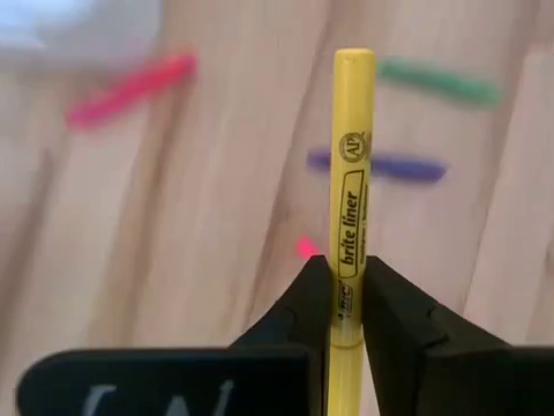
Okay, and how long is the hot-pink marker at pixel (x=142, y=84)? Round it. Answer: Somewhere around 0.09 m.
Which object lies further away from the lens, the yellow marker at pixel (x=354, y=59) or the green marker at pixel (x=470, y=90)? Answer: The farther one is the green marker.
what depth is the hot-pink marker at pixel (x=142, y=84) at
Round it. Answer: About 0.23 m.
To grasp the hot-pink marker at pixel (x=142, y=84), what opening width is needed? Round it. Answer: Looks like 0.02 m.
